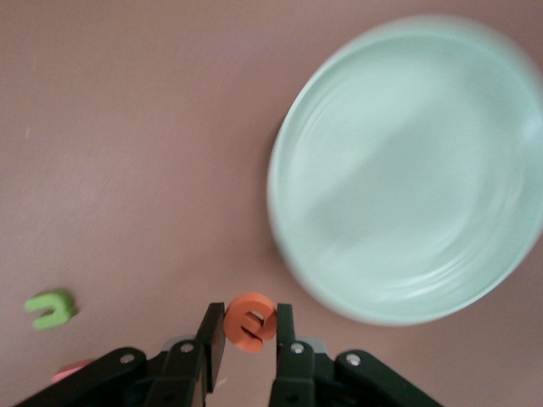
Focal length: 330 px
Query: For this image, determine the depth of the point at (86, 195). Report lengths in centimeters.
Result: 22.0 cm
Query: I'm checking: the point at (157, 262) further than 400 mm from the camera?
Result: No
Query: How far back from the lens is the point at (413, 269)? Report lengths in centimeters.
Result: 24.7 cm
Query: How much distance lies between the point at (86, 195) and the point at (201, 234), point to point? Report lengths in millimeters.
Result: 81 mm
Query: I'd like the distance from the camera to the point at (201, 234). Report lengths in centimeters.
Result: 23.2 cm
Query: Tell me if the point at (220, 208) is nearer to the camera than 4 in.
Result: No
